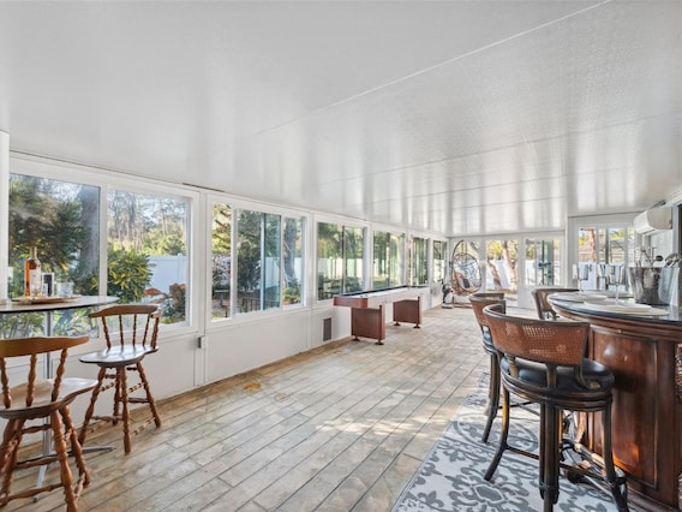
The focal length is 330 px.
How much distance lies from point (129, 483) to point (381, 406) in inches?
81.0

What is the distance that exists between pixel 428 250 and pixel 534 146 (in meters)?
7.68

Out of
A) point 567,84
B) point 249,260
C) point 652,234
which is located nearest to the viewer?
point 567,84

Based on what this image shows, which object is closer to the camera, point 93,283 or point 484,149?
point 484,149

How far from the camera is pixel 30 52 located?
1.25m

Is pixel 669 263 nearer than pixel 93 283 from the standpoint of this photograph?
Yes

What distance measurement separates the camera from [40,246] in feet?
8.59

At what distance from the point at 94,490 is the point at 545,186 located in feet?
15.1

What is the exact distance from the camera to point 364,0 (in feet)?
3.39

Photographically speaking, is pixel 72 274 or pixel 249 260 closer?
pixel 72 274

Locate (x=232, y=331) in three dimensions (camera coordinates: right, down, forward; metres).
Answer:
(-1.34, 0.92, 4.03)

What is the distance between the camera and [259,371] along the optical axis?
4.18 m

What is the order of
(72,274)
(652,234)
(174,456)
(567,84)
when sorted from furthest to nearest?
(652,234) → (72,274) → (174,456) → (567,84)

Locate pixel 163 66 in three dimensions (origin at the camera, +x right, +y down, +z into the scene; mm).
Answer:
(-744, -791, 1364)

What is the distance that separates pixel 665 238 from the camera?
4.84 meters

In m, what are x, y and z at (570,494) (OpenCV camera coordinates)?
(1.35, 1.40, 2.02)

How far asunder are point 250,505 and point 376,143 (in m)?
2.36

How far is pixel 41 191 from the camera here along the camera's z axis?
263 cm

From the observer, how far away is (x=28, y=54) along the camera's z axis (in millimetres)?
1264

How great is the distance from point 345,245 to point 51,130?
4772mm

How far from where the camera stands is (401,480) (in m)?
2.11

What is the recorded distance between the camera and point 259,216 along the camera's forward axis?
459 centimetres

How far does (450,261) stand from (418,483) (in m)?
9.43
